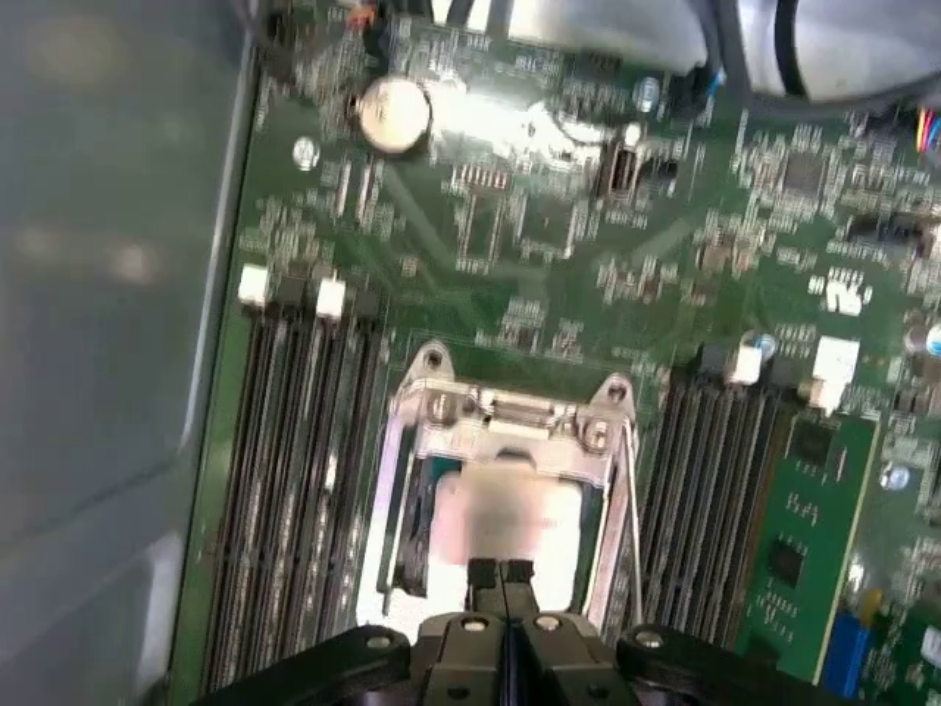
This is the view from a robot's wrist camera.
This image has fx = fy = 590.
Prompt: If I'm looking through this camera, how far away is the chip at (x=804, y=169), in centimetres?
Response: around 17.4 centimetres

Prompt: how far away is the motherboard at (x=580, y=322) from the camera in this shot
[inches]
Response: around 6.8 inches

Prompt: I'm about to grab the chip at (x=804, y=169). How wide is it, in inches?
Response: around 0.4 inches

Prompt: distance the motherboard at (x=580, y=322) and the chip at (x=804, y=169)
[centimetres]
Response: around 8.2 centimetres

